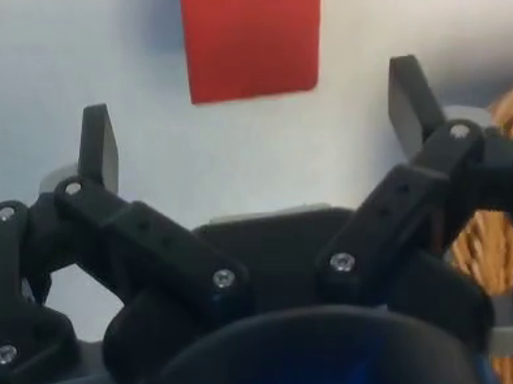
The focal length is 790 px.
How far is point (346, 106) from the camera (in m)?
0.36
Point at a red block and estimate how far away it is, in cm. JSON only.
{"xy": [248, 9], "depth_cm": 28.0}
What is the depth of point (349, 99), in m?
0.36
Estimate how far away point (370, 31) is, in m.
0.34
